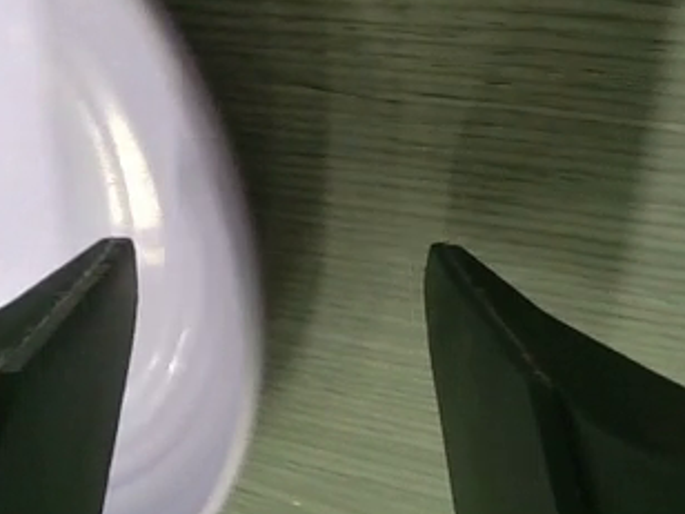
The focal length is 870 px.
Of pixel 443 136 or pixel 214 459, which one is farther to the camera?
pixel 214 459

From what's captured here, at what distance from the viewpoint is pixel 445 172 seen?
0.154 meters

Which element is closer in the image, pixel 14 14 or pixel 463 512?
pixel 463 512

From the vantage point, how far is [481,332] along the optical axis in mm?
111

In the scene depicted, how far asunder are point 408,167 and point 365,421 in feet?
0.196

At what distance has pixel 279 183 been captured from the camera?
166 mm

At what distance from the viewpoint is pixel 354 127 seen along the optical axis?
0.508ft

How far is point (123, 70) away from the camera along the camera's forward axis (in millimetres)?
156

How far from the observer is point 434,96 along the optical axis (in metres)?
0.147

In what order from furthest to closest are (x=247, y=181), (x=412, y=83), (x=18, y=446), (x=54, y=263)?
(x=54, y=263), (x=247, y=181), (x=412, y=83), (x=18, y=446)

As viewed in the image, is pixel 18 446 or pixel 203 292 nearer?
pixel 18 446

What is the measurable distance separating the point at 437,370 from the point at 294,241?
0.042 m

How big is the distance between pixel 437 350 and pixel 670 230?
44 millimetres

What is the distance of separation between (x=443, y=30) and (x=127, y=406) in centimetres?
10.7

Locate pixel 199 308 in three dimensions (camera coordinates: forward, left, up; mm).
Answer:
(174, 29, -10)

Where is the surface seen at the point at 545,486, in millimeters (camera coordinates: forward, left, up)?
(85, -19, -21)

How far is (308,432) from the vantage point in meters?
0.194

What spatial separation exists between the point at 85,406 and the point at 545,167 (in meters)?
0.083

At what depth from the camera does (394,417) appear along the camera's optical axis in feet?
0.606

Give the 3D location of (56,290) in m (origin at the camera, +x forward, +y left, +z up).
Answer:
(0.115, 0.038, -0.004)

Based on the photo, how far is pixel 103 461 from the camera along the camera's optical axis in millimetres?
128

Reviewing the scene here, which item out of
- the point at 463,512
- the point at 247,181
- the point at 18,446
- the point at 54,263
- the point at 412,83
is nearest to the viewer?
the point at 18,446

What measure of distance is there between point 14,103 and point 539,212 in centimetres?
10.4
